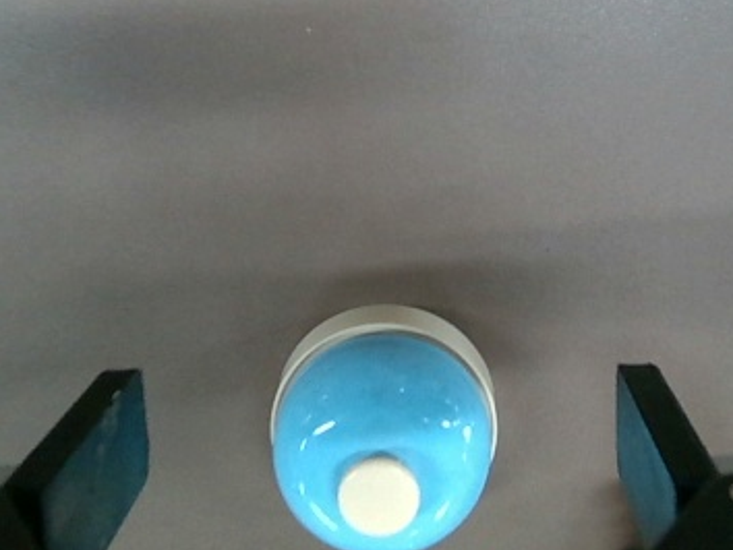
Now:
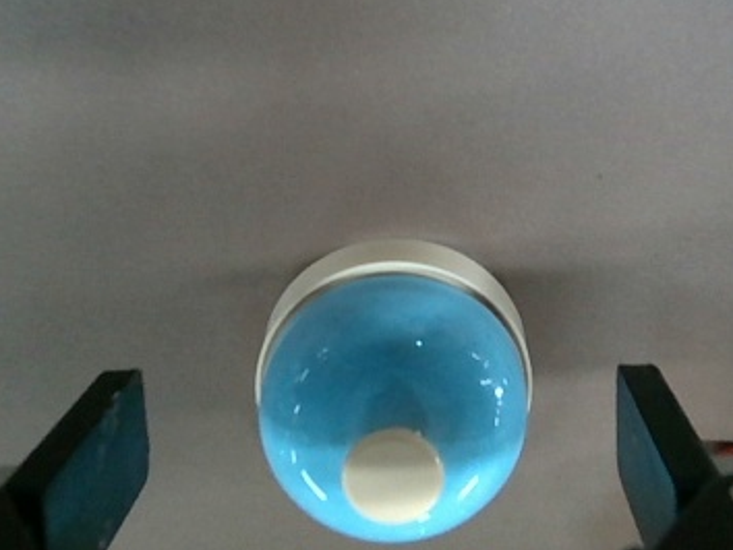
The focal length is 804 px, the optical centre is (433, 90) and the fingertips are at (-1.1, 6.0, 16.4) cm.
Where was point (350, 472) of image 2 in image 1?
[345, 494]
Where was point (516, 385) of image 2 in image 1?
[481, 426]
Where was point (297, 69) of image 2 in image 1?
[294, 132]
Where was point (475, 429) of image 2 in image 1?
[447, 460]
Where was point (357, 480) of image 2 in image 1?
[350, 501]
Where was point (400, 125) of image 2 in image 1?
[388, 186]
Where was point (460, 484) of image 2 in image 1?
[436, 506]
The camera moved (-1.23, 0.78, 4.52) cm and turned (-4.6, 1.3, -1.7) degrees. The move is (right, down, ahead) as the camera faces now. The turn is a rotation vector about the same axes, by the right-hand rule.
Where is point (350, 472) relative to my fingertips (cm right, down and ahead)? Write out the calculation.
In image 1: (345, 494)
Lens distortion: small
Without the rotation = (345, 494) rotated by (4.6, -1.3, 1.7) degrees = (319, 414)
Parallax in y = 414 - 472 = -58 px
Pixels from centre = 414 - 90 = 324 px
Depth = (focal length × move down - pixels from centre × move ahead) / parallax = (804 × 0.78 - 324 × 4.52) / (-58) = (627.12 - 1464.48) / (-58) = -837.36 / (-58) = 14.4 cm
Right of the camera = (x - centre x) × depth / focal length = (350 - 433) × 14.4 / 804 = -1.5 cm
Down from the camera = (y - centre y) × depth / focal length = (472 - 90) × 14.4 / 804 = 6.8 cm
From the fingertips = (right, down, depth) - fingertips = (-1.5, 6.8, 14.4) - (-1.1, 6.0, 16.4) = (-0.4, 0.8, -2.0) cm
Would closing now pinch that exact spot? yes
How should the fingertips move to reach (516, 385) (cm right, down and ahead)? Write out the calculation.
In image 1: (481, 426)
Lens distortion: small
Without the rotation = (481, 426) rotated by (4.6, -1.3, 1.7) degrees = (453, 353)
Parallax in x = 453 - 516 = -63 px
Pixels from centre = 453 - 433 = 20 px
Depth = (focal length × move right - pixels from centre × move ahead) / parallax = (804 × (-1.23) - 20 × 4.52) / (-63) = (-988.92 - 90.4) / (-63) = -1079.32 / (-63) = 17.1 cm
Right of the camera = (x - centre x) × depth / focal length = (516 - 433) × 17.1 / 804 = 1.8 cm
Down from the camera = (y - centre y) × depth / focal length = (385 - 90) × 17.1 / 804 = 6.3 cm
From the fingertips = (right, down, depth) - fingertips = (1.8, 6.3, 17.1) - (-1.1, 6.0, 16.4) = (2.9, 0.3, 0.7) cm
Would closing now pinch that exact spot? maybe
